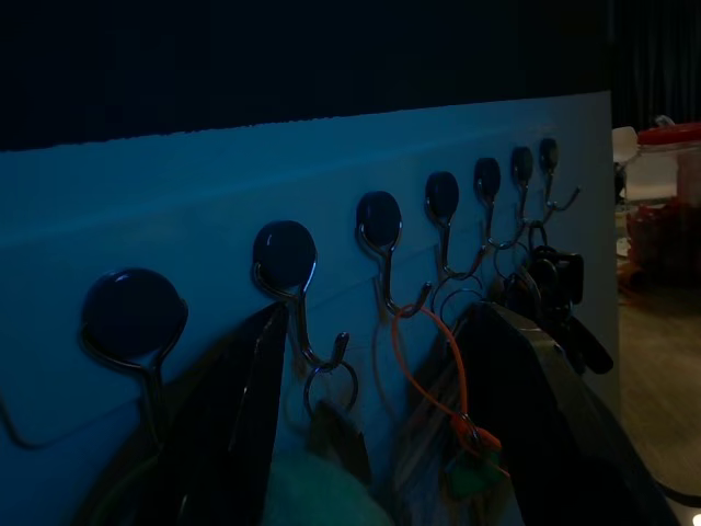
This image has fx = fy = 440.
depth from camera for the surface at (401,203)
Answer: approx. 162 millimeters
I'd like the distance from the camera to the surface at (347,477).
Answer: approx. 99 millimeters
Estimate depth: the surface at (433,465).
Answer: approx. 156 millimeters
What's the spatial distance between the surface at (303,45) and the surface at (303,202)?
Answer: approx. 47 millimeters
